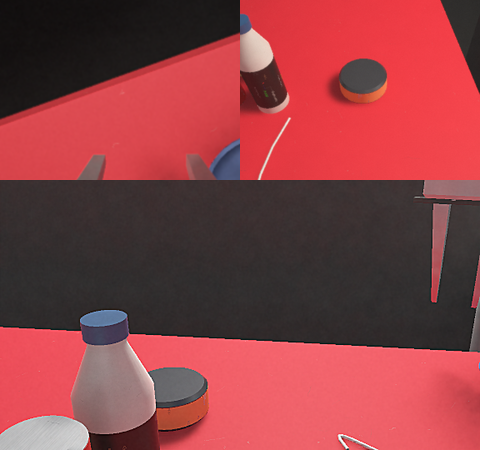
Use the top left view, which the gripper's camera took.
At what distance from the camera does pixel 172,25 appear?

112 cm.

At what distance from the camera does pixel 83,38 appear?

116 cm.

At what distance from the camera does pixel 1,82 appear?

123 cm.

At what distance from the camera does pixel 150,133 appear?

24 cm.

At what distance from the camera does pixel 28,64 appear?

120 cm.

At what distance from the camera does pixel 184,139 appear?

24 cm.

